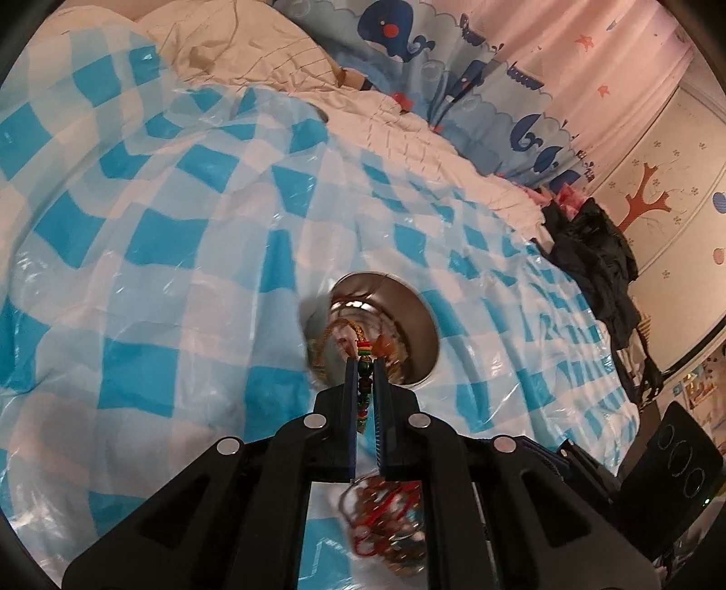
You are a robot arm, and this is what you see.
**Question:** Say the depth of pixel (x=515, y=105).
**Answer:** 73.9 cm

**Question:** For this image, determine the depth of pixel (x=474, y=395).
**Answer:** 26.7 cm

**Question:** Can you measure pixel (x=474, y=395) to pixel (x=541, y=105)?
**Answer:** 107.1 cm

**Question:** Depth to pixel (x=541, y=105), please.
**Answer:** 69.2 cm

**Question:** Find the distance between pixel (x=462, y=314) and the camera.
**Answer:** 32.4 cm

**Question:** Is it the case that pixel (x=509, y=231) is closer to the camera than pixel (x=496, y=281)? Return a boolean.
**Answer:** false

